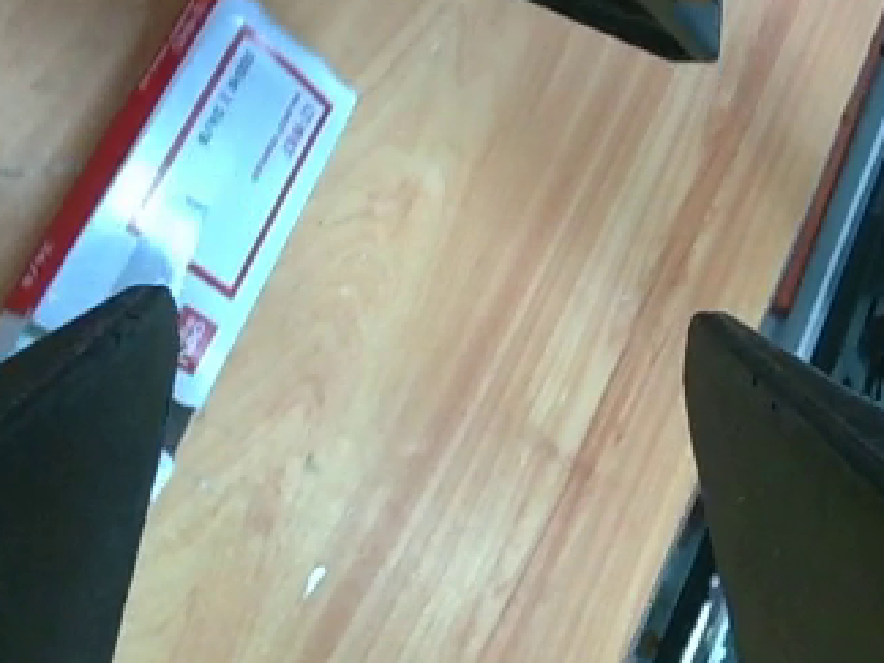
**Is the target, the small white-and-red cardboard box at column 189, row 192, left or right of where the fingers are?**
left

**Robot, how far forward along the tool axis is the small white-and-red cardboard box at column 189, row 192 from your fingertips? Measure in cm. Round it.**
4

